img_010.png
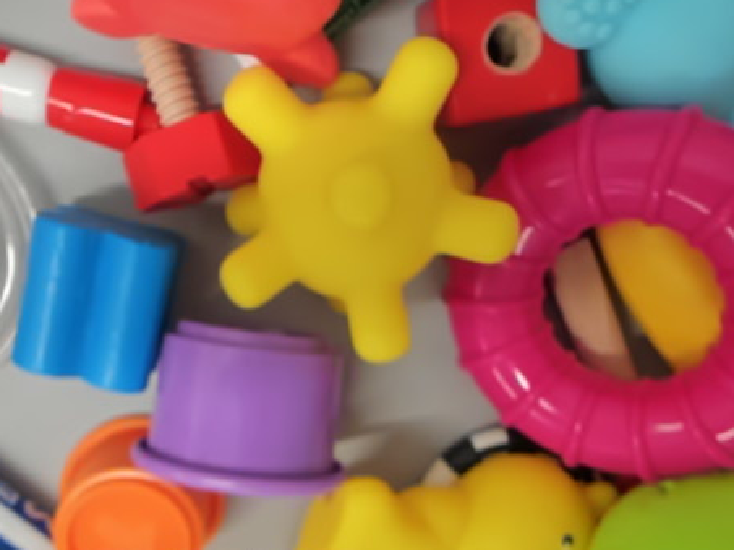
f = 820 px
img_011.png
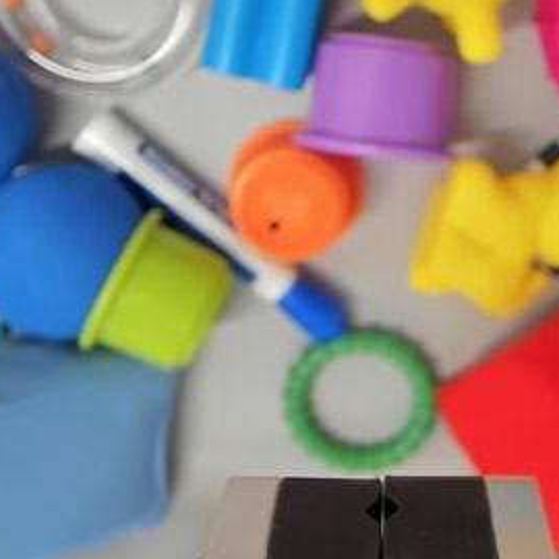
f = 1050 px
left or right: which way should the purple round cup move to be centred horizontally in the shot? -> left
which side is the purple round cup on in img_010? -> left
